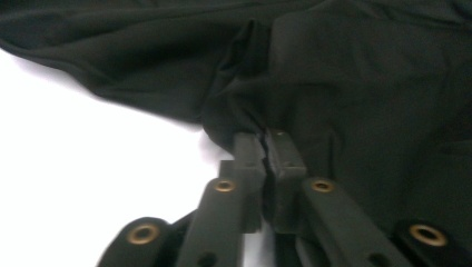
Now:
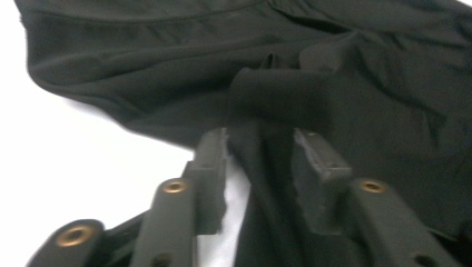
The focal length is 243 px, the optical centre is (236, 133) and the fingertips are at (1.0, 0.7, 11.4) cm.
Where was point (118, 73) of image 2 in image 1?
[85, 36]
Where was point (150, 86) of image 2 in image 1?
[120, 50]
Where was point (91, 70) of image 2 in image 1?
[56, 29]
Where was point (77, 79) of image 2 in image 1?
[40, 39]
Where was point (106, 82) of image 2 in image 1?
[72, 46]
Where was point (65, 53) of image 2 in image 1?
[25, 8]
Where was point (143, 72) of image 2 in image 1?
[112, 35]
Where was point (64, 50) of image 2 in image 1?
[24, 5]
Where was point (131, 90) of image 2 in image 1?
[99, 55]
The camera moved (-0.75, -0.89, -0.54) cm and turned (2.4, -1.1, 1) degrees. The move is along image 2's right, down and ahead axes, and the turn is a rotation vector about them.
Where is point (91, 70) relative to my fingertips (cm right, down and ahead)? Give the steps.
In image 1: (56, 29)
Lens distortion: small
Without the rotation = (56, 29) rotated by (-2.4, 1.1, -1) degrees = (64, 45)
Parallax in x = 64 − 91 = -27 px
Pixels from centre = 64 − 236 = -172 px
Depth = (focal length × move right − pixels from centre × move ahead) / parallax = (243 × (-0.75) − (-172) × (-0.54)) / (-27) = (-182.25 − 92.88) / (-27) = -275.13 / (-27) = 10.2 cm
Right of the camera = (x − centre x) × depth / focal length = (91 − 236) × 10.2 / 243 = -6.1 cm
Down from the camera = (y − centre y) × depth / focal length = (70 − 133) × 10.2 / 243 = -2.6 cm
From the fingertips = (right, down, depth) − fingertips = (-6.1, -2.6, 10.2) − (1.0, 0.7, 11.4) = (-7.1, -3.3, -1.2) cm
Is that point where the fingertips would close? no
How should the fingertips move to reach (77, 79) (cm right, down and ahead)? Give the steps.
In image 1: (40, 39)
Lens distortion: small
Without the rotation = (40, 39) rotated by (-2.4, 1.1, -1) degrees = (49, 55)
Parallax in x = 49 − 77 = -28 px
Pixels from centre = 49 − 236 = -187 px
Depth = (focal length × move right − pixels from centre × move ahead) / parallax = (243 × (-0.75) − (-187) × (-0.54)) / (-28) = (-182.25 − 100.98) / (-28) = -283.23 / (-28) = 10.1 cm
Right of the camera = (x − centre x) × depth / focal length = (77 − 236) × 10.1 / 243 = -6.6 cm
Down from the camera = (y − centre y) × depth / focal length = (79 − 133) × 10.1 / 243 = -2.2 cm
From the fingertips = (right, down, depth) − fingertips = (-6.6, -2.2, 10.1) − (1.0, 0.7, 11.4) = (-7.6, -2.9, -1.3) cm
Is that point where the fingertips would close? no
